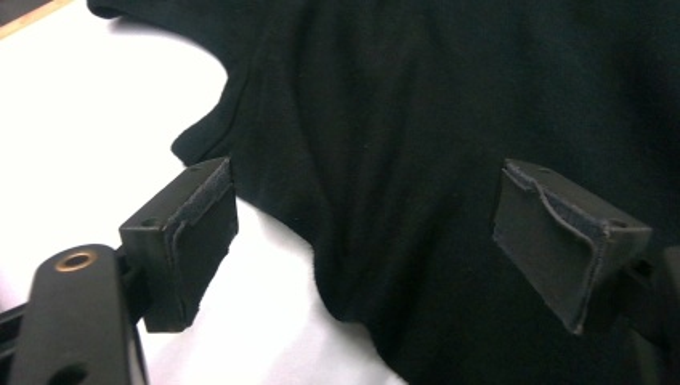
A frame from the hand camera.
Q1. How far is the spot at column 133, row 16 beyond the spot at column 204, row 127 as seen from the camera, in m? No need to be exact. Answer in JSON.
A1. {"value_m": 0.08}

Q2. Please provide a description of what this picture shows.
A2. The picture shows a dark piece of fabric, possibly a garment, spread over a white surface, with the two black jaws of a gripper visible at either side.

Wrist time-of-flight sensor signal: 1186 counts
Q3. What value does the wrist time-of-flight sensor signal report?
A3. The sensor signal reports 1186 counts.

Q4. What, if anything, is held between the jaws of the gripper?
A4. Nothing appears to be held

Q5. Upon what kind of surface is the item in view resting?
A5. A plain white surface

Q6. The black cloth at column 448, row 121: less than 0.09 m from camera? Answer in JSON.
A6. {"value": false}

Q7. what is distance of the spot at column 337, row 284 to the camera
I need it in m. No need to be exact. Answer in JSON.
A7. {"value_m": 0.13}

